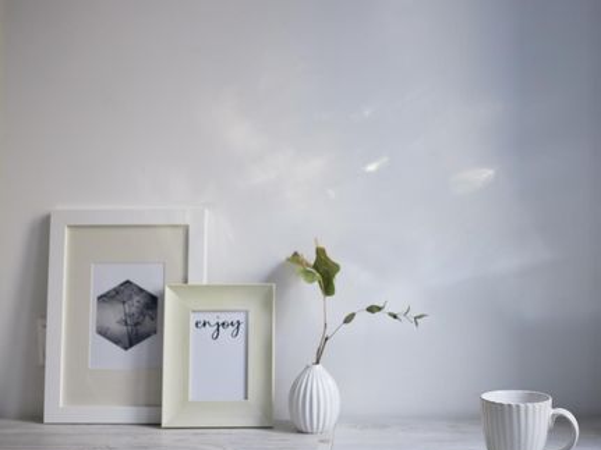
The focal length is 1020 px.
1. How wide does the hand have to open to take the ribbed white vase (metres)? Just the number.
0.07
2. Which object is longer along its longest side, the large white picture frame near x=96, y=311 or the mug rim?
large white picture frame
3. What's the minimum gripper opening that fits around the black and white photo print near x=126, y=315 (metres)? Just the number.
0.10
